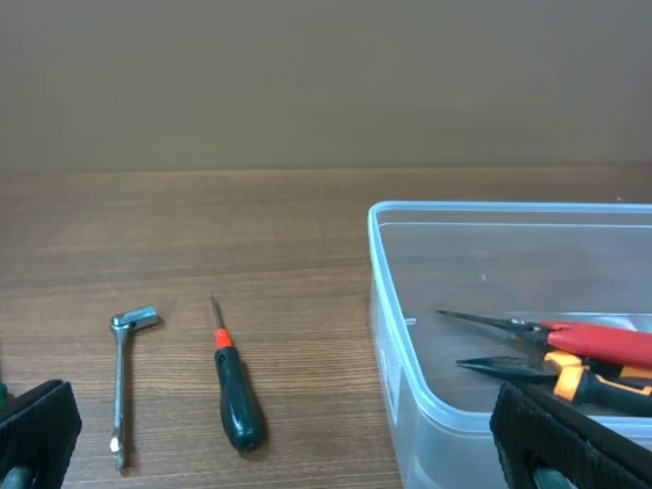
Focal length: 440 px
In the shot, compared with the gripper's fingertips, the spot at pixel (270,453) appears lower.
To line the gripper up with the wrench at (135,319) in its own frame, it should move 12 centimetres to the left and 13 centimetres down.
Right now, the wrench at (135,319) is 28 centimetres from the gripper tips.
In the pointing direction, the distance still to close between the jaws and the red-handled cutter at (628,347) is 16 centimetres.
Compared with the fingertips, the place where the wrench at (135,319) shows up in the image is higher.
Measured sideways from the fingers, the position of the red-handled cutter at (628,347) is 23 centimetres to the right.
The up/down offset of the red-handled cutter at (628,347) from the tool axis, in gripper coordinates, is 12 centimetres down.
